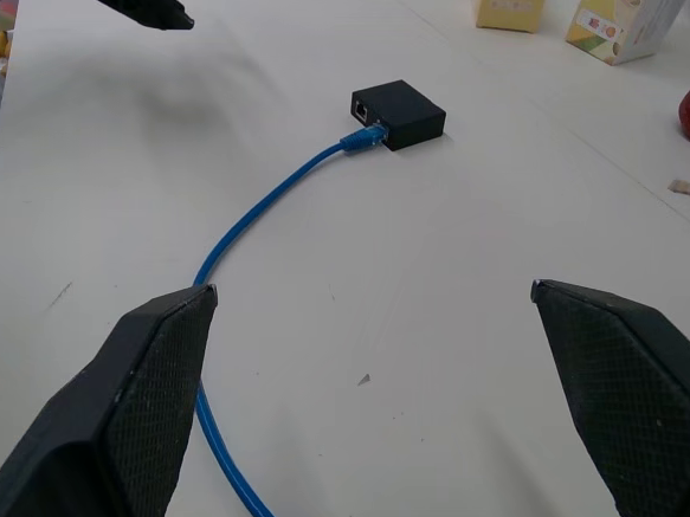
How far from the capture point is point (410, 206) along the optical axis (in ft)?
0.92

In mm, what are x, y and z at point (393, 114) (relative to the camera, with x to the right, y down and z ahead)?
(33, -97, 316)

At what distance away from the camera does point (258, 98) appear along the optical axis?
13.96 inches

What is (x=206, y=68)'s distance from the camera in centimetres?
38.3

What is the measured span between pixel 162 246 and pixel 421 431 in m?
0.16

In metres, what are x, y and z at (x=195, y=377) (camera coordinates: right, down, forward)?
(-0.028, 0.023, 0.088)

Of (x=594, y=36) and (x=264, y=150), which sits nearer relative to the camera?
(x=264, y=150)

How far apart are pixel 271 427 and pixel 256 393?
1.6 cm

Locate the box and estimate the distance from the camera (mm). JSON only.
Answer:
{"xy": [400, 112], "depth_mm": 317}

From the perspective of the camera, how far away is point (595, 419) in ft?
0.27

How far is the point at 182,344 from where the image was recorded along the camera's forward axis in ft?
0.27

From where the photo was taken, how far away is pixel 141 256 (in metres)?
0.24

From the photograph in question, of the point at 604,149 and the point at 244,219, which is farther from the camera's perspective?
the point at 604,149

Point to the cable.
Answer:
[266, 202]

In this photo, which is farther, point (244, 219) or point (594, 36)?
point (594, 36)

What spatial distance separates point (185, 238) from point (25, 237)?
0.289ft

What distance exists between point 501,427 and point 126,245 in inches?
8.03

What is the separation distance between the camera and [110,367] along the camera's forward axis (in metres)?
0.07

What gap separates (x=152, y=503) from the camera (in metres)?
0.07
